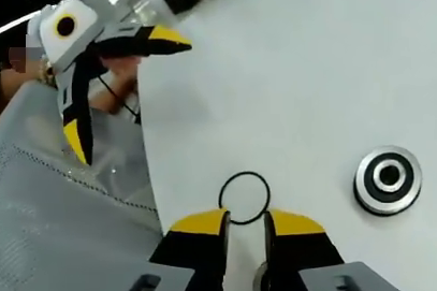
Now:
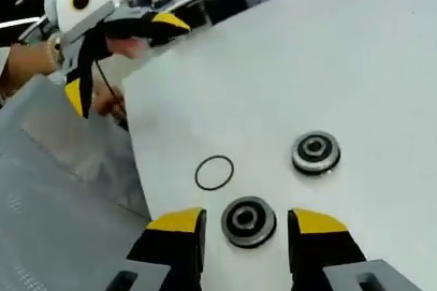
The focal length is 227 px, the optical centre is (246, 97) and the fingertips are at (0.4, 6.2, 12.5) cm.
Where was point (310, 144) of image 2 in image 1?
[385, 168]
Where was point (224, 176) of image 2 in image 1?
[260, 203]
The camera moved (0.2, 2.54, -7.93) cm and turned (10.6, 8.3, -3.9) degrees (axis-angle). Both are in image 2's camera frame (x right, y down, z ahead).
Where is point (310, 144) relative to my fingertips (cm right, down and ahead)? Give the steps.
Same point in image 1: (385, 168)
Lens distortion: too large to triangulate
Depth ~ 19.1 cm
Right of the camera ~ 5.6 cm
Down from the camera ~ 4.1 cm
Offset = (right, down, depth) - fingertips = (5.6, 4.1, 19.1) - (0.4, 6.2, 12.5) = (5.2, -2.1, 6.6) cm
Is that point where the fingertips would close? no
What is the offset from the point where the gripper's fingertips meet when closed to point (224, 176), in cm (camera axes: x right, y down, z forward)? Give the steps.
Same point in image 1: (260, 203)
Lens distortion: small
With the camera's turn undone = (260, 203) rotated by (-10.6, -8.3, 3.9) degrees = (217, 260)
Shift in y = 260 - 176 = 84 px
Pixels from centre = 260 - 97 = 163 px
Depth = (focal length * move down - pixels from centre * move ahead) / shift = (227 * 2.54 - 163 * (-7.93)) / 84 = (576.58 - (-1292.59)) / 84 = 1869.17 / 84 = 22.3 cm
Right of the camera ~ -2.2 cm
Down from the camera ~ 8.1 cm
Offset = (right, down, depth) - fingertips = (-2.2, 8.1, 22.3) - (0.4, 6.2, 12.5) = (-2.6, 1.9, 9.8) cm
Is that point where the fingertips would close? no
